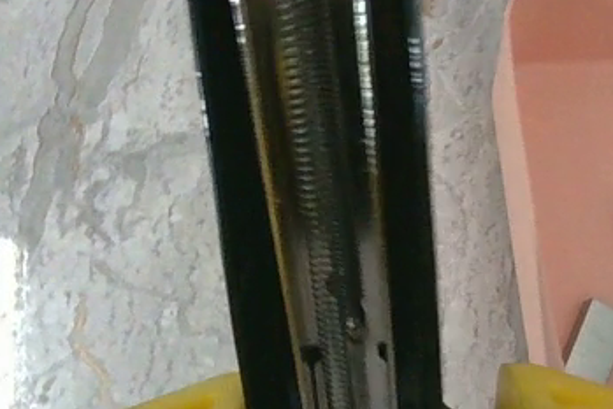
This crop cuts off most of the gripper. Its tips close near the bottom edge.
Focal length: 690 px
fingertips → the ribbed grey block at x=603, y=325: 0.12m
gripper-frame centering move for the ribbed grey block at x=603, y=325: right by 0.06m, then down by 0.06m
